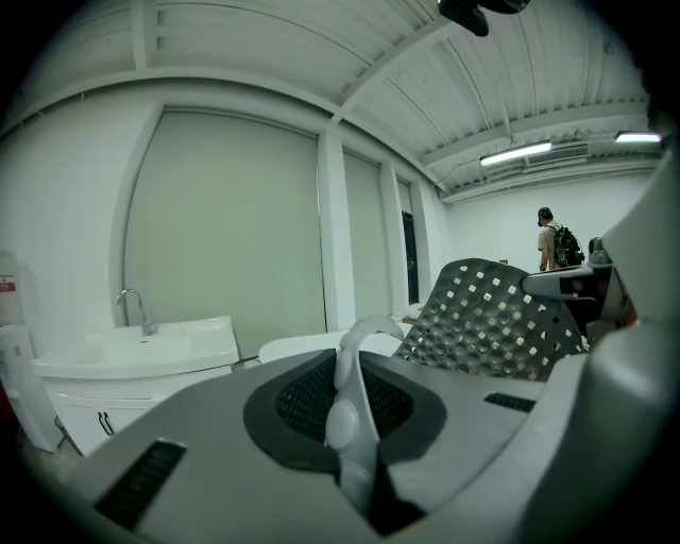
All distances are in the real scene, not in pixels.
* **direct distance the spot at (x=336, y=230)–the spot at (x=262, y=225):** 0.61 m
* **deeper of the spot at (x=447, y=180) and the spot at (x=262, y=225):** the spot at (x=447, y=180)
* **est. distance the spot at (x=312, y=137) to the spot at (x=400, y=300):** 2.17 m
* **sensor-to-spot at (x=291, y=223) distance:** 1.29 m
* **camera range to the spot at (x=248, y=324):** 1.06 m
